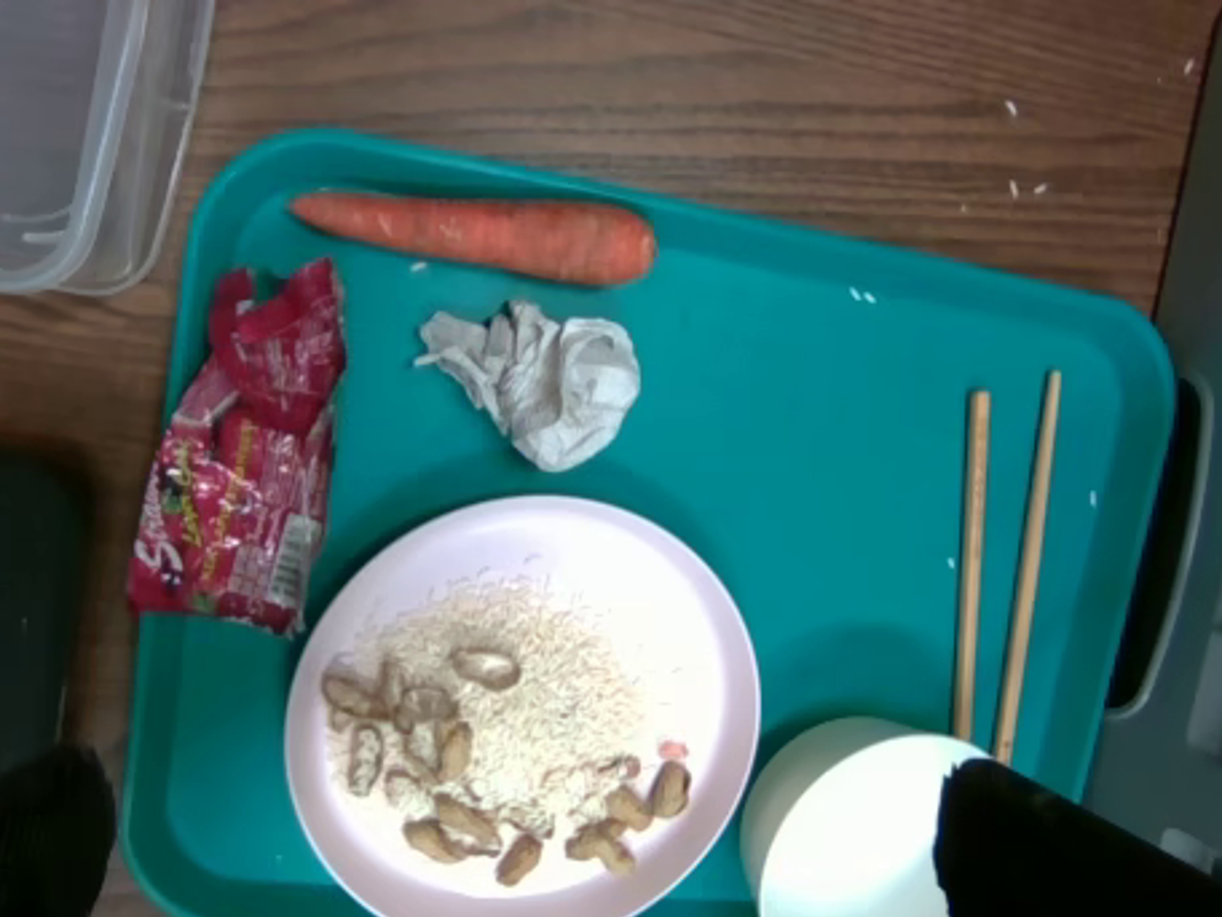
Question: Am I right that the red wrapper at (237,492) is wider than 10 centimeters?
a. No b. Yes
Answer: a

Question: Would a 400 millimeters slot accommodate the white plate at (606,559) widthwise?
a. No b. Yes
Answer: b

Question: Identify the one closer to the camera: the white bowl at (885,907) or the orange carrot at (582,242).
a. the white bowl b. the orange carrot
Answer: b

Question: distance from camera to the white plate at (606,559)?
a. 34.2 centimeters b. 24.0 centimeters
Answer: a

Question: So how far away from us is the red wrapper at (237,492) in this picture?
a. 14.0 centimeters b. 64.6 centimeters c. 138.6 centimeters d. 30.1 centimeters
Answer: d

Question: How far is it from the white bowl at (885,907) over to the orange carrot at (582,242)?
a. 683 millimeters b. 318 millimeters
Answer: b

